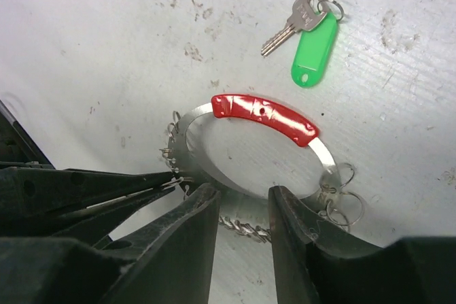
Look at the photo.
Pick the red segment as your reference: is the green tag to the left or to the right in the frame?
=> right
To reach the red segment in this image, which way should the green tag go vertically?
=> down
